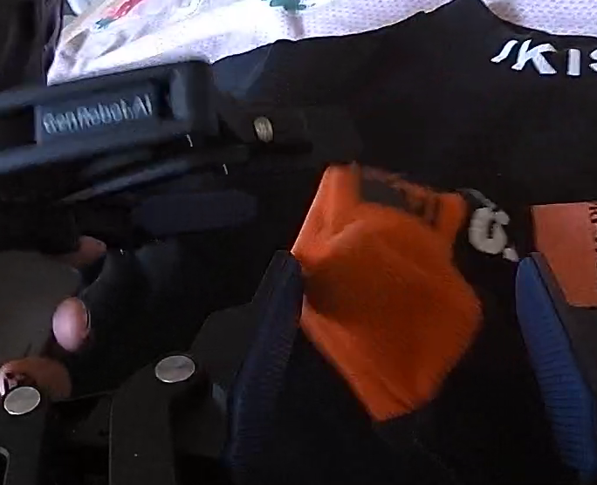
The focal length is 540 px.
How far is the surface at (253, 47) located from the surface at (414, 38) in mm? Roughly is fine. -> ~138 mm
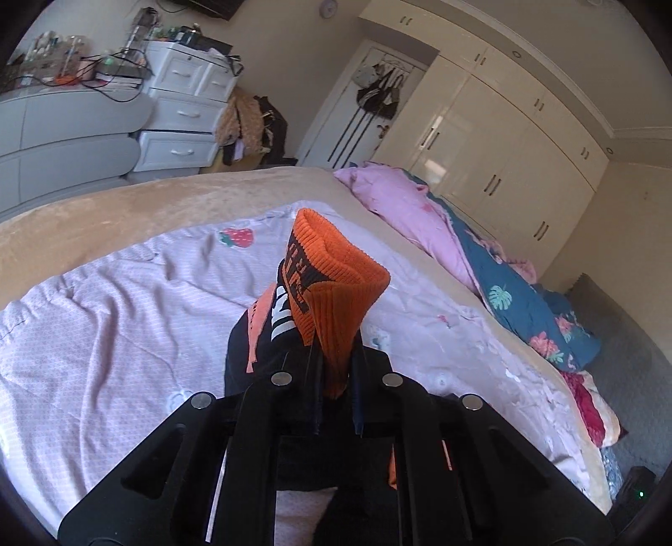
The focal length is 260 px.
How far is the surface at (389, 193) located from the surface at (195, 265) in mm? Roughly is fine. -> ~1002 mm
